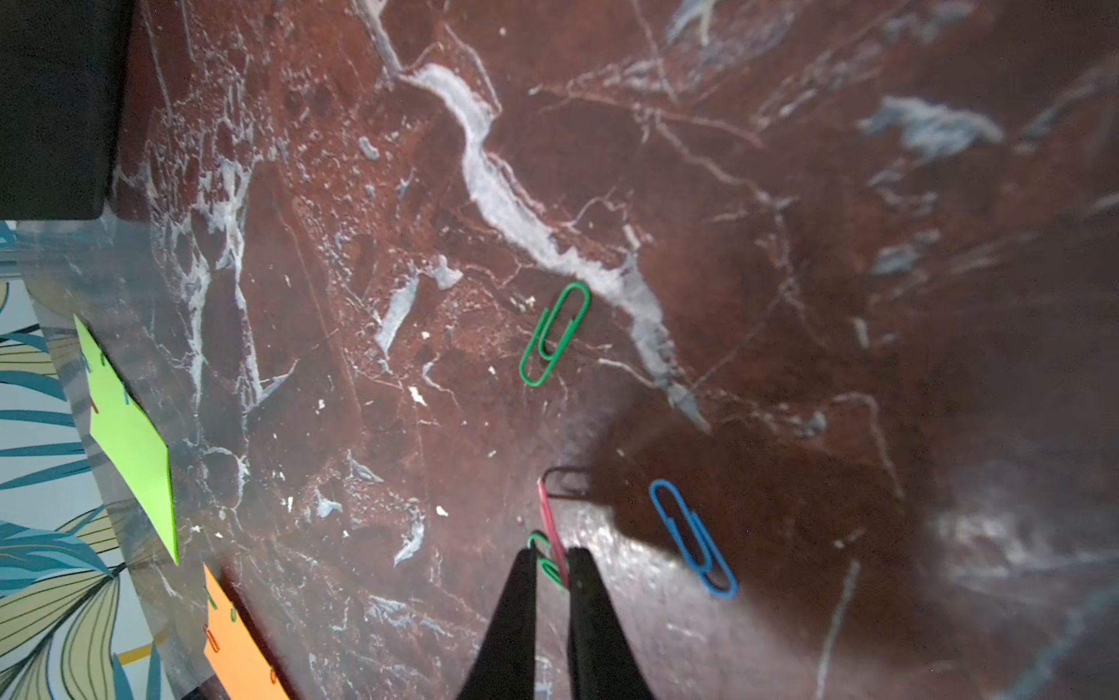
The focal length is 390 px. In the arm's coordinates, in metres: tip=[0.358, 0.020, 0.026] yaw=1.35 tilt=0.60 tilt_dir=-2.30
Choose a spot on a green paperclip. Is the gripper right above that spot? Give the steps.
Green paperclip: at (555, 333)
Where the gripper would land: (582, 530)
Error right in the picture: about -0.008 m
Error up in the picture: about 0.051 m
Picture right, in the arm's axes = (cos(yaw), sin(yaw)) = (cos(1.35), sin(1.35)) = (0.219, 0.976)
Picture up, in the arm's axes = (-sin(yaw), cos(yaw)) = (-0.976, 0.219)
Move = error right * picture right + error up * picture up = -0.008 * (0.219, 0.976) + 0.051 * (-0.976, 0.219) = (-0.052, 0.003) m
Goal = tip + move = (0.358, 0.020) + (-0.052, 0.003) = (0.306, 0.023) m
Distance to move = sqrt((-0.052)^2 + 0.003^2) = 0.052 m
Lined up (within 0.02 m)? 0.052 >= 0.02, so no
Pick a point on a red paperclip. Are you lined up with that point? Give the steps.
Red paperclip: at (549, 521)
Where the gripper would land: (582, 530)
Error right in the picture: about -0.011 m
Error up in the picture: about 0.000 m
Picture right, in the arm's axes = (cos(yaw), sin(yaw)) = (cos(1.35), sin(1.35)) = (0.219, 0.976)
Picture up, in the arm's axes = (-sin(yaw), cos(yaw)) = (-0.976, 0.219)
Move = error right * picture right + error up * picture up = -0.011 * (0.219, 0.976) + 0.000 * (-0.976, 0.219) = (-0.002, -0.011) m
Goal = tip + move = (0.358, 0.020) + (-0.002, -0.011) = (0.356, 0.009) m
Distance to move = sqrt((-0.002)^2 + (-0.011)^2) = 0.011 m
Lined up (within 0.02 m)? 0.011 < 0.02, so yes
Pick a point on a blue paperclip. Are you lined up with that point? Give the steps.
Blue paperclip: at (692, 540)
Where the gripper would land: (582, 530)
Error right in the picture: about 0.029 m
Error up in the picture: about 0.009 m, ignoring height (the point only appears below the landing spot because of the viewpoint)
Picture right, in the arm's axes = (cos(yaw), sin(yaw)) = (cos(1.35), sin(1.35)) = (0.219, 0.976)
Picture up, in the arm's axes = (-sin(yaw), cos(yaw)) = (-0.976, 0.219)
Move = error right * picture right + error up * picture up = 0.029 * (0.219, 0.976) + 0.009 * (-0.976, 0.219) = (-0.002, 0.030) m
Goal = tip + move = (0.358, 0.020) + (-0.002, 0.030) = (0.356, 0.050) m
Distance to move = sqrt((-0.002)^2 + 0.030^2) = 0.030 m
Lined up (within 0.02 m)? 0.030 >= 0.02, so no
